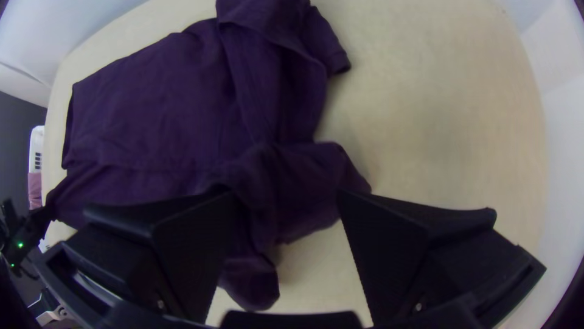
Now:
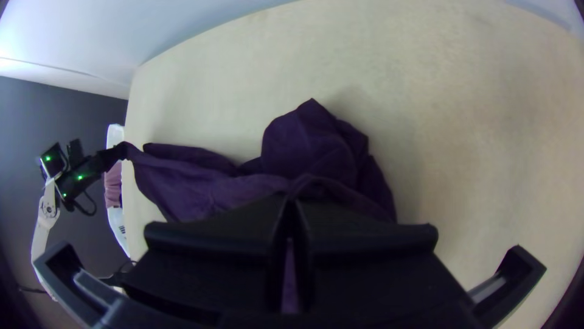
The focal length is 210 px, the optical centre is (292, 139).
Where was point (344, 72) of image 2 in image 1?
hidden
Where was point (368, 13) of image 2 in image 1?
out of view
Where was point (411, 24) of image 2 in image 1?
out of view
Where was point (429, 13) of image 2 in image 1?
out of view
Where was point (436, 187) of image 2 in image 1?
[334, 100]
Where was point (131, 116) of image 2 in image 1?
[52, 110]
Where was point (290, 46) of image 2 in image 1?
[196, 9]
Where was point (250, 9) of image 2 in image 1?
out of view
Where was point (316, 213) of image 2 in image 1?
on the gripper
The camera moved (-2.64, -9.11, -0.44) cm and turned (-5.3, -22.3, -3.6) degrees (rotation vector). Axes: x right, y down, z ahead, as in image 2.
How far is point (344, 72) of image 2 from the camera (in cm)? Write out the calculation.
In image 1: hidden, so can't triangulate
Depth by eye ≈ 21.0 cm
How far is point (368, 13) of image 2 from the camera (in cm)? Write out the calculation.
In image 1: out of view, so can't triangulate
Depth by eye ≈ 19.8 cm
